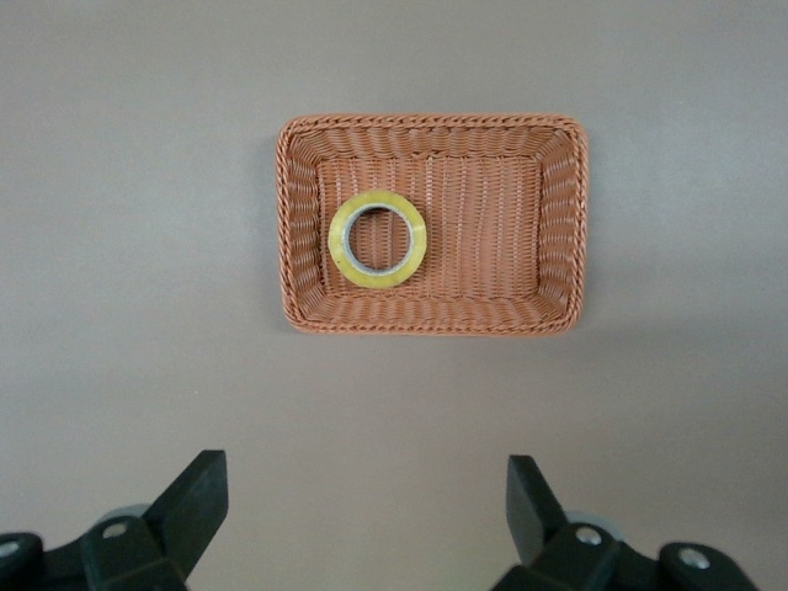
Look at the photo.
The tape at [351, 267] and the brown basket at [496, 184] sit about 20 centimeters from each other.
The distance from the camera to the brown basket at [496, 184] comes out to 58 centimeters.
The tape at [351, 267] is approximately 12 centimeters in width.
